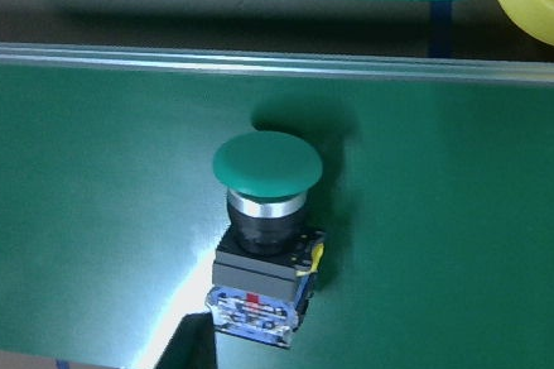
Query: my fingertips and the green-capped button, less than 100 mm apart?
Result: Yes
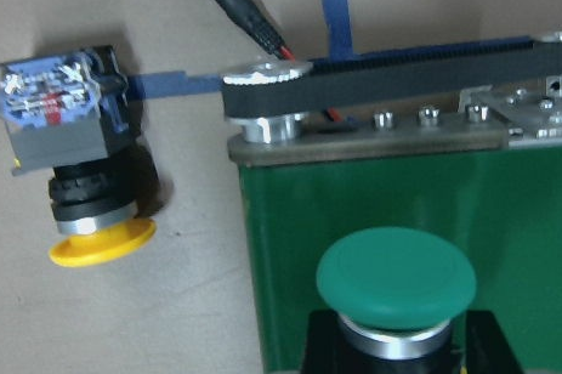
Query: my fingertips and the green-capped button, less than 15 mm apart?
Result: No
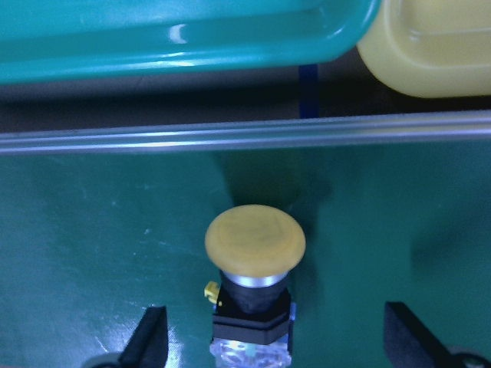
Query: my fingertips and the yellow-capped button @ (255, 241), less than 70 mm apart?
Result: Yes
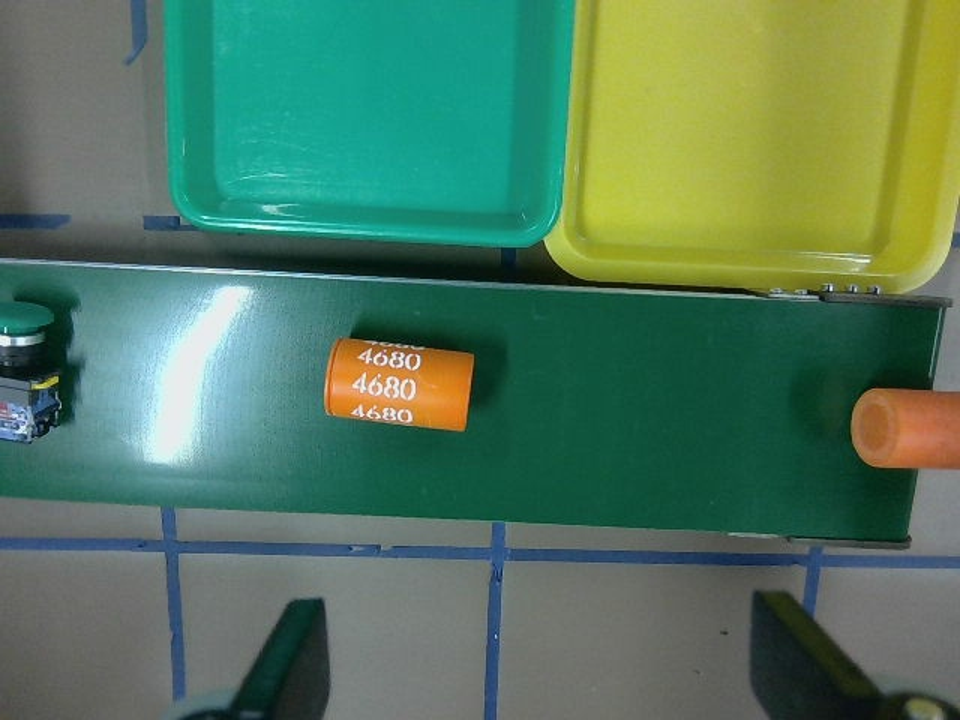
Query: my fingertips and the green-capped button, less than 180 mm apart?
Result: No
